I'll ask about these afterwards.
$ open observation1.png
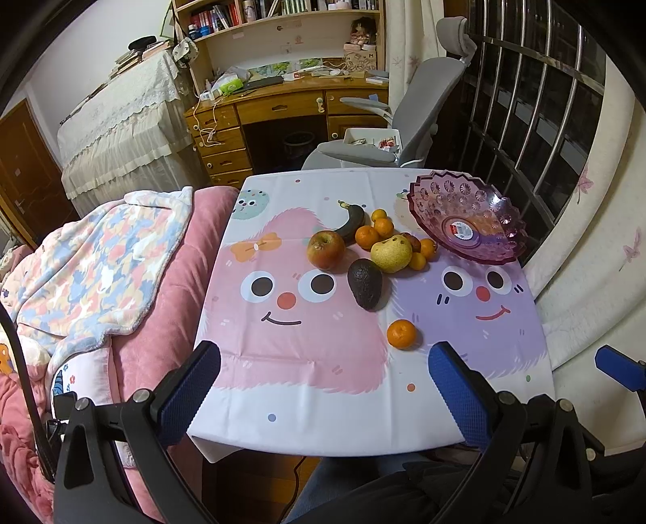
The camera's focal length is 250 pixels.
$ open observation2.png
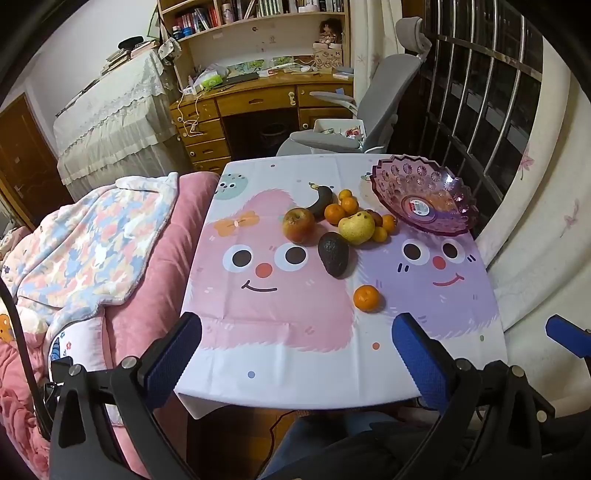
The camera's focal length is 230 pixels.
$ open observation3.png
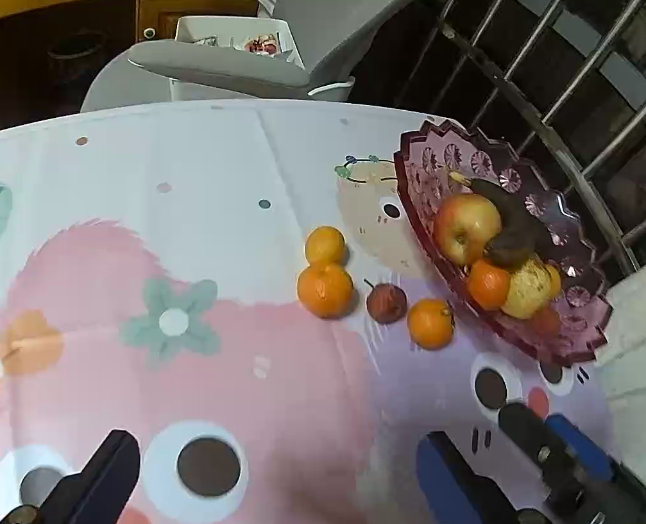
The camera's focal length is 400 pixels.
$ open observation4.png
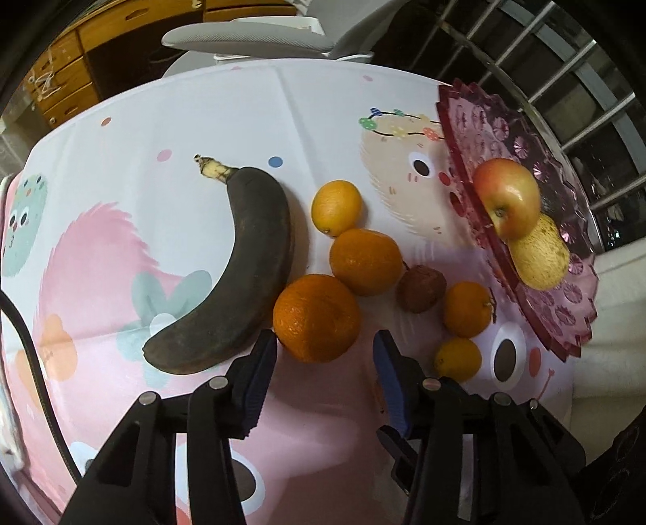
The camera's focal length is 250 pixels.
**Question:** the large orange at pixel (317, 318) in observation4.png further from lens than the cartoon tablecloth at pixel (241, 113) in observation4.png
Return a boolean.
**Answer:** false

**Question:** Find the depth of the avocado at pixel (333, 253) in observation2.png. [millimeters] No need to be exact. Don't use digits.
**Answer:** three hundred ninety-eight millimetres

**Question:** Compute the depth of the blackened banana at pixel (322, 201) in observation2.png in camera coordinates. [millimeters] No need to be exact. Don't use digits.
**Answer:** four hundred ninety-nine millimetres

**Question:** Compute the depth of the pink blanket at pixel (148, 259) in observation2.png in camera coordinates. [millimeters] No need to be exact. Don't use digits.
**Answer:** six hundred fifty millimetres

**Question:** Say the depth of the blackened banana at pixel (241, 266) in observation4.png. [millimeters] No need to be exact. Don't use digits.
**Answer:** one hundred eighteen millimetres

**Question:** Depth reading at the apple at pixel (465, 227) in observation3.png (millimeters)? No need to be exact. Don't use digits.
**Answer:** three hundred twenty-nine millimetres

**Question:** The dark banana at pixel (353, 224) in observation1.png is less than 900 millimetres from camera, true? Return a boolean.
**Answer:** true

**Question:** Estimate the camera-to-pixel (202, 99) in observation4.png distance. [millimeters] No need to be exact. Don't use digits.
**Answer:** one hundred sixty-six millimetres

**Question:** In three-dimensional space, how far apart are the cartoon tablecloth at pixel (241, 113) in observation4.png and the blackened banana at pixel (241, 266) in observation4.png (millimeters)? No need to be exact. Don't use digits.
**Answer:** one hundred forty-five millimetres

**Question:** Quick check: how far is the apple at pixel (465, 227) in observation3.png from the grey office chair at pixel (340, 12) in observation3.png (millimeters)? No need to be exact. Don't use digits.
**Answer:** four hundred forty-eight millimetres

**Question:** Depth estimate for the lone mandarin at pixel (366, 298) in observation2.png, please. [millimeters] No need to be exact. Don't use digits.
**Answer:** three hundred fifty-nine millimetres

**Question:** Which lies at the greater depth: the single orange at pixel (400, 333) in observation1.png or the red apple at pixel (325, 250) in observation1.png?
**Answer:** the red apple

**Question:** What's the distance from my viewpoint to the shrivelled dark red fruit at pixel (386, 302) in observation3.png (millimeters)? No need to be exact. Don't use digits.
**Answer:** two hundred ninety-nine millimetres

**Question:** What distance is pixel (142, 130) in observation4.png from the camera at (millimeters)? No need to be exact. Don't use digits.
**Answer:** one hundred forty-seven millimetres

